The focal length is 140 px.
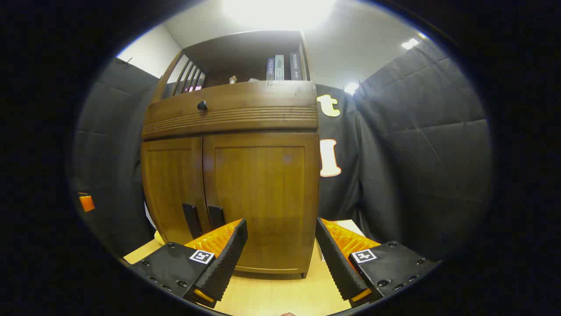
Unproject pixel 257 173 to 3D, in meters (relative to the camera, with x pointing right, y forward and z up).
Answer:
(-0.051, 0.303, -0.030)

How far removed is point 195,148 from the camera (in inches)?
11.62

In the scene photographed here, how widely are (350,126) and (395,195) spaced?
2.129 feet

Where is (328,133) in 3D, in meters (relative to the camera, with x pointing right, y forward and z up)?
(0.349, 0.973, 0.234)

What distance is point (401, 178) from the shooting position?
0.580 meters

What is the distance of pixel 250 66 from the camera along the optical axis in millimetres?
595

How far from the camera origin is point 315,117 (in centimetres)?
28.6

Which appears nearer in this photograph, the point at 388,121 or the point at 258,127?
the point at 258,127

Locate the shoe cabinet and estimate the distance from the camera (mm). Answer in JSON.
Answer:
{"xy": [232, 184], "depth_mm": 305}

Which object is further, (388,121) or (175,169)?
(388,121)

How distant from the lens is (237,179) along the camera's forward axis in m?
0.304

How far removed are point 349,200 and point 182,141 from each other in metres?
1.068

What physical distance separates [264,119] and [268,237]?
1.082ft

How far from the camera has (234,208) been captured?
1.017 ft

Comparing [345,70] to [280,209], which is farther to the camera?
[345,70]

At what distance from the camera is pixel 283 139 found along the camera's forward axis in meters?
0.296

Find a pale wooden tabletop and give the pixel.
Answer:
[280,298]

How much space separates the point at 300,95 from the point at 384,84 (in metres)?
0.812

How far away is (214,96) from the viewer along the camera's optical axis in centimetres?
28.3
